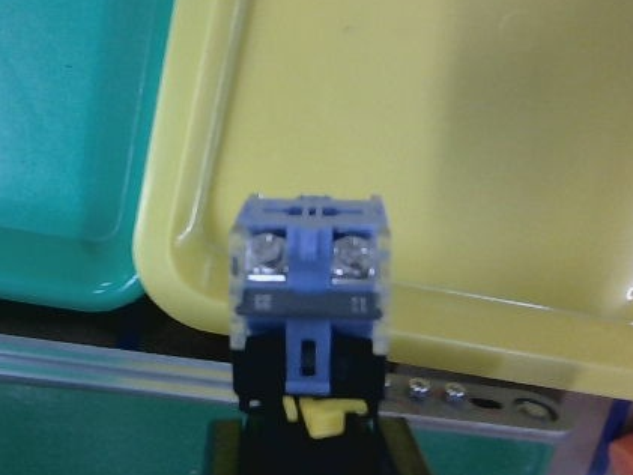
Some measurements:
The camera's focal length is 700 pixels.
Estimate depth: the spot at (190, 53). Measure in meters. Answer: 0.238
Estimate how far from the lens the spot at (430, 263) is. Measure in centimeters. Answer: 31.0
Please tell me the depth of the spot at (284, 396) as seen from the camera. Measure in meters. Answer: 0.145
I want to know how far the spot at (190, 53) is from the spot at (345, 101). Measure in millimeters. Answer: 70
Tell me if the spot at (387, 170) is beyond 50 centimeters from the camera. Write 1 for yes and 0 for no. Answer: 0
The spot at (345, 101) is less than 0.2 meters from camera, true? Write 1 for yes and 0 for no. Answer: 0
